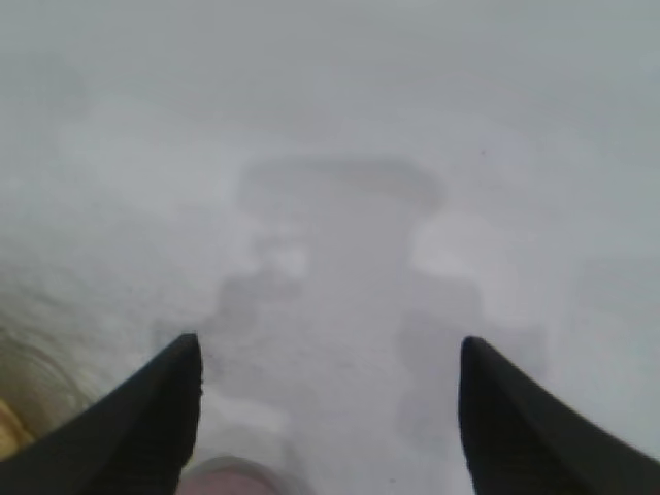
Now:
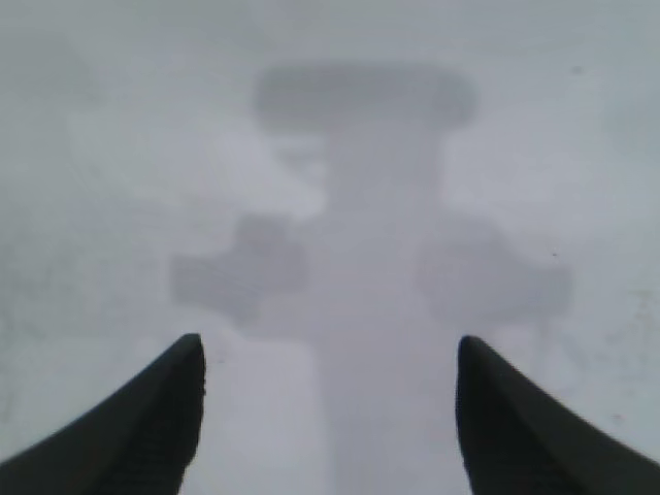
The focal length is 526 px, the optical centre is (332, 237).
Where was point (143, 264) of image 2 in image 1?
[338, 359]
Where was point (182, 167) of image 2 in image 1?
[399, 274]
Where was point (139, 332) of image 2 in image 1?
[316, 428]
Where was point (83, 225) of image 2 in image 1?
[287, 309]
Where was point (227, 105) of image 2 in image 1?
[457, 226]
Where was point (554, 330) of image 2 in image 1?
out of view
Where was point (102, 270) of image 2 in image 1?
[295, 357]
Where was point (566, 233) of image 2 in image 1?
out of view
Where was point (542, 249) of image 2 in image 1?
out of view
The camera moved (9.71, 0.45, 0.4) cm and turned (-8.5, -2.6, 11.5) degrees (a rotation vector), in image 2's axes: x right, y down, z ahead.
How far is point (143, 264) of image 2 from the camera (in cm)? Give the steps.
In image 1: (338, 359)
Lens distortion: small
Without the rotation = (338, 359) rotated by (8.5, 2.6, -11.5) degrees = (377, 274)
Shift in x = 377 − 143 = 234 px
Pixels from centre = 377 − 332 = 45 px
Depth = (focal length × move right − pixels from centre × move ahead) / shift = (526 × 9.71 − 45 × 0.4) / 234 = (5107.46 − 18) / 234 = 5089.46 / 234 = 21.7 cm
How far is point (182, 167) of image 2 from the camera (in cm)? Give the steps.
In image 1: (399, 274)
Lens distortion: small
Without the rotation = (399, 274) rotated by (8.5, 2.6, -11.5) degrees = (422, 180)
Shift in x = 422 − 182 = 240 px
Pixels from centre = 422 − 332 = 90 px
Depth = (focal length × move right − pixels from centre × move ahead) / shift = (526 × 9.71 − 90 × 0.4) / 240 = (5107.46 − 36) / 240 = 5071.46 / 240 = 21.1 cm
